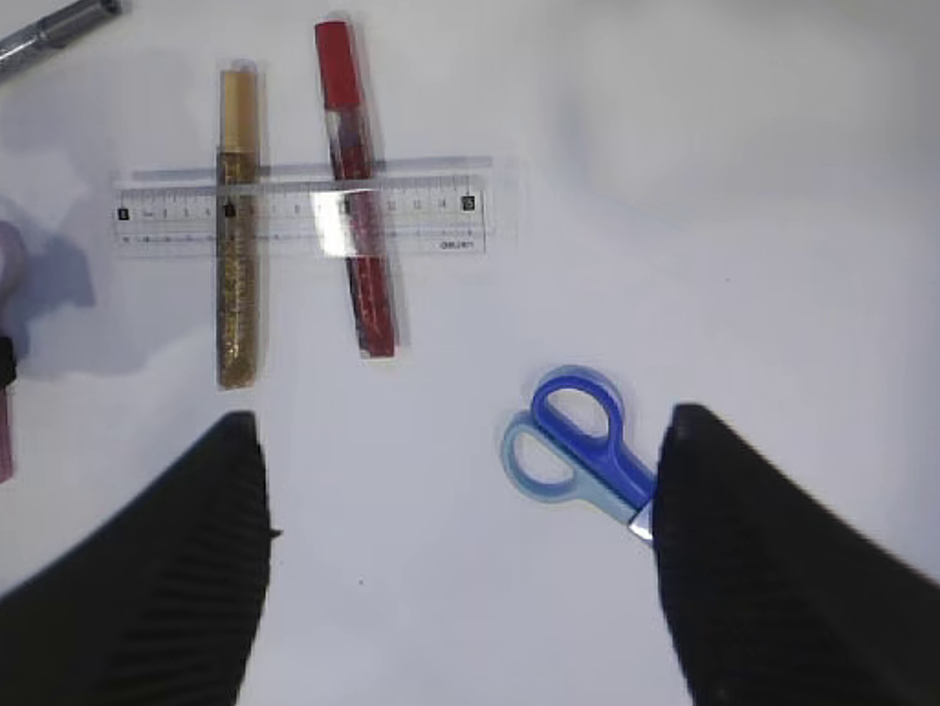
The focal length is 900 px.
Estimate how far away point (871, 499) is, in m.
0.307
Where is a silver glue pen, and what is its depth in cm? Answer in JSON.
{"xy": [43, 39], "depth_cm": 38.2}
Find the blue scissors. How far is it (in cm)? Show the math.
Position in the image: (609, 479)
Edges: (574, 499), (616, 389)
Apparent size = √((616 − 574)² + (499 − 389)²) = 118 px
True size ≈ 4.5 cm
Depth = focal length × true size / apparent size = 900 × 4.5 / 118 = 34.3 cm
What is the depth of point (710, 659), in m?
0.099
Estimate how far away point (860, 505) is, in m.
0.308
